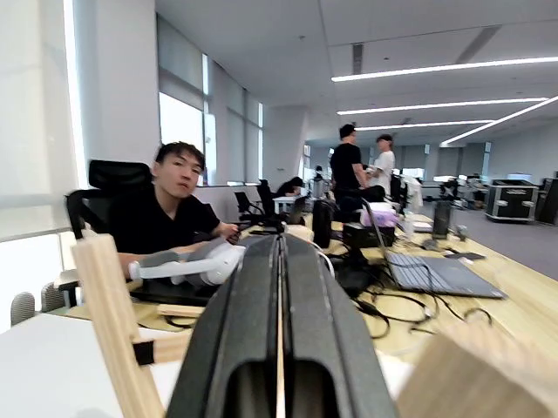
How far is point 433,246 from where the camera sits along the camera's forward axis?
1127 millimetres

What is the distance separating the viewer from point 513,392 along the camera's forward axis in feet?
0.209

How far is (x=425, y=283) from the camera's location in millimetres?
701

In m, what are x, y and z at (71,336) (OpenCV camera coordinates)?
(-0.375, 0.203, 0.481)

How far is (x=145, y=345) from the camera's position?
0.174 metres

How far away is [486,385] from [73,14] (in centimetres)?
204.9

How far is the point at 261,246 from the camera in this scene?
89 mm

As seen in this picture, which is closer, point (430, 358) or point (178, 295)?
point (430, 358)

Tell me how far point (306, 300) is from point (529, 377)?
0.058 metres

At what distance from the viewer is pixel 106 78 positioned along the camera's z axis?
1404mm

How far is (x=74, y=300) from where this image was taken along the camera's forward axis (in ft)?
3.702

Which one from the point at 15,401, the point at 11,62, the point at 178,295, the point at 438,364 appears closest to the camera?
the point at 438,364

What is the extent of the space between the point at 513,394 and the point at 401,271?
800 mm

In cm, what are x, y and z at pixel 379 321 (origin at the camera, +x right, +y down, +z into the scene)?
(20.6, 19.8, 54.0)

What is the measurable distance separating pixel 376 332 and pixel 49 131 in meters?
1.902

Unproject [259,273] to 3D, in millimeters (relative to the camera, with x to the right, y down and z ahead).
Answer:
(-5, 14, 75)

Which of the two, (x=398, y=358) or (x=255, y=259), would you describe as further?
(x=398, y=358)

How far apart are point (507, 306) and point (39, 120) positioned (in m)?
2.126

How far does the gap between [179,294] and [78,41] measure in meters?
1.569

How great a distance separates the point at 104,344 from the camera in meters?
0.168

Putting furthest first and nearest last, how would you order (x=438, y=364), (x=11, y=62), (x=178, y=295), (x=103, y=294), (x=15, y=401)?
(x=11, y=62), (x=178, y=295), (x=15, y=401), (x=103, y=294), (x=438, y=364)

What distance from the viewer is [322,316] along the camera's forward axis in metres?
0.063
